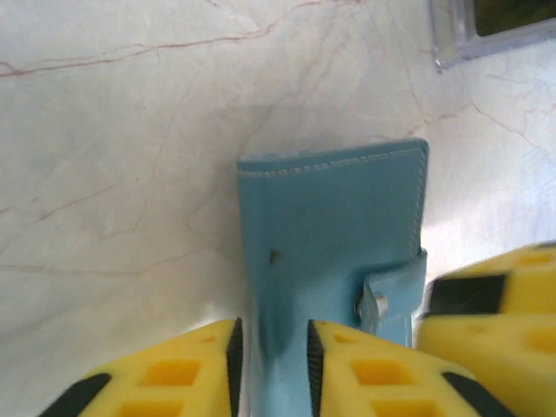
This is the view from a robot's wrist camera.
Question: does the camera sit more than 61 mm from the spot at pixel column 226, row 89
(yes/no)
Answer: Yes.

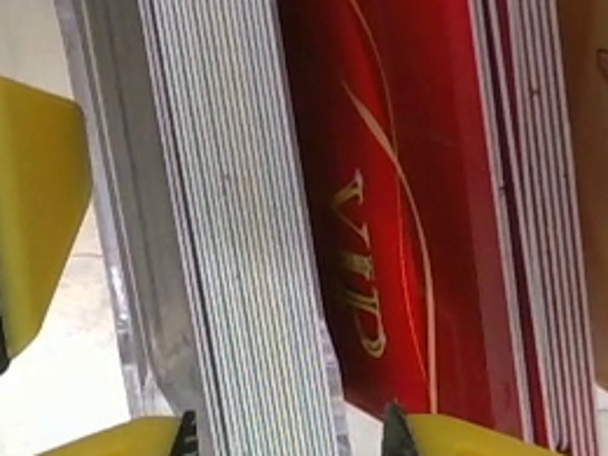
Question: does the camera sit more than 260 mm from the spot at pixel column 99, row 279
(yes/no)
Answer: No.

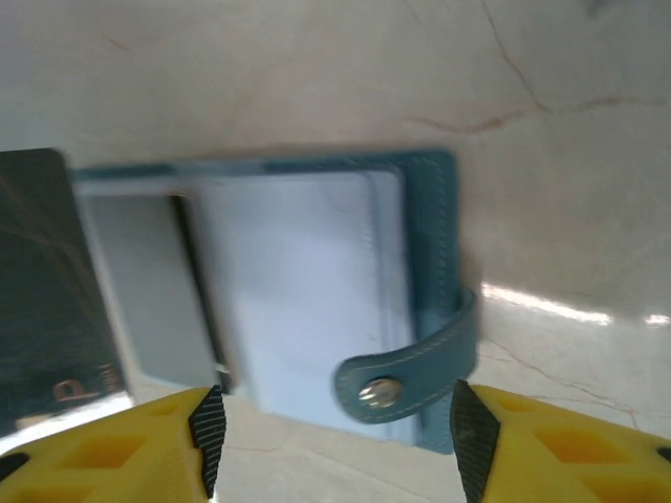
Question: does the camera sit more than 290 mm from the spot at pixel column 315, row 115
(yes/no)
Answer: No.

